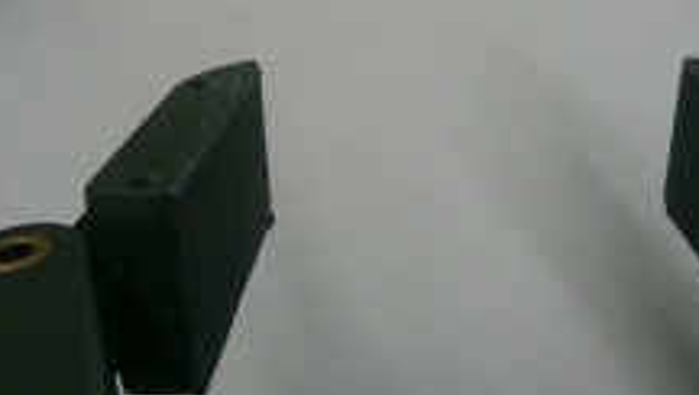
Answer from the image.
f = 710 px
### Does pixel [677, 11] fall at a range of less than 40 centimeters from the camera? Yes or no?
Yes

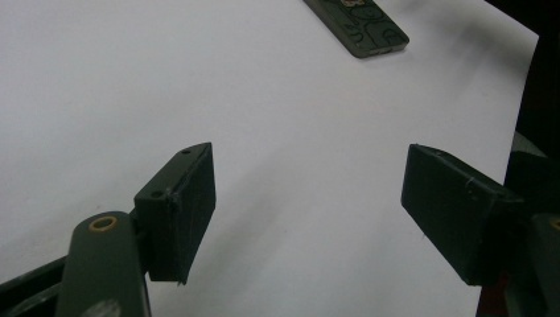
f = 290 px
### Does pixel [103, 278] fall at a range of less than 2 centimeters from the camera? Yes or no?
No

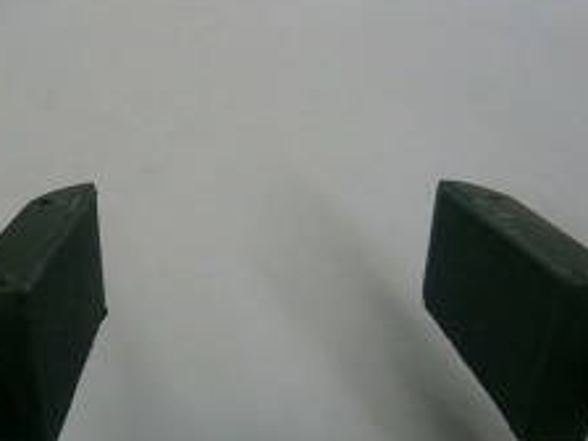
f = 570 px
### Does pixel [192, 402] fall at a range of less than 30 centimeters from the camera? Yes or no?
Yes

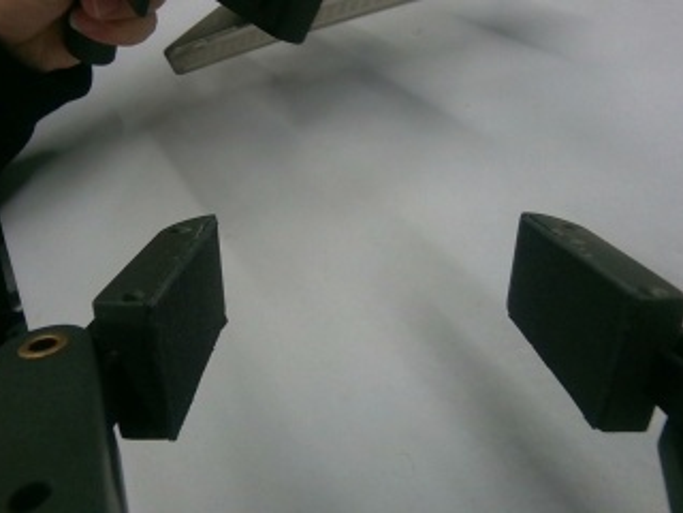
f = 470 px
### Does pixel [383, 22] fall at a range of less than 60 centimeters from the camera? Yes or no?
Yes

